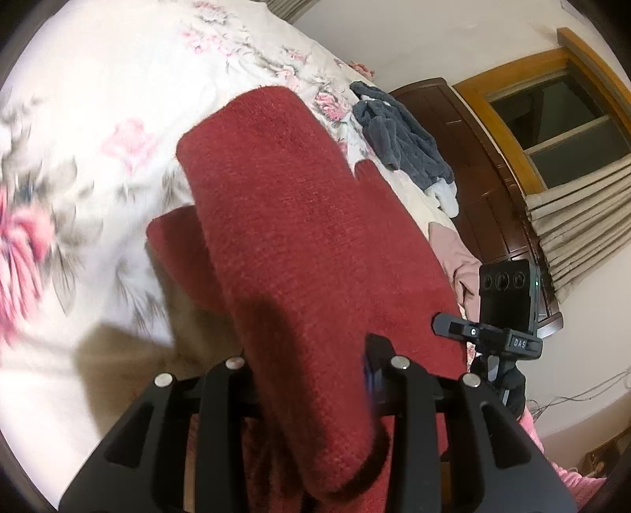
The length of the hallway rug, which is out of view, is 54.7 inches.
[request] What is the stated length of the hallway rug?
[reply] 54.7 inches
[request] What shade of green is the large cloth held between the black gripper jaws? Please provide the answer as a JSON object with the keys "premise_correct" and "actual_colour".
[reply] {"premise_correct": false, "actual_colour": "red"}
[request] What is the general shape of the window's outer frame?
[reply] Rectangular
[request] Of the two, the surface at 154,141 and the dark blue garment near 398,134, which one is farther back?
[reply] It's the dark blue garment near 398,134.
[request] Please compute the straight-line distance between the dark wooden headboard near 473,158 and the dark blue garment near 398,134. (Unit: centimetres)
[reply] I'd say 66.2 centimeters.
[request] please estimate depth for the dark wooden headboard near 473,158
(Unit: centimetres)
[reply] The depth is 107.3 centimeters.
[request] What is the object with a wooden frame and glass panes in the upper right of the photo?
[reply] It is a window.
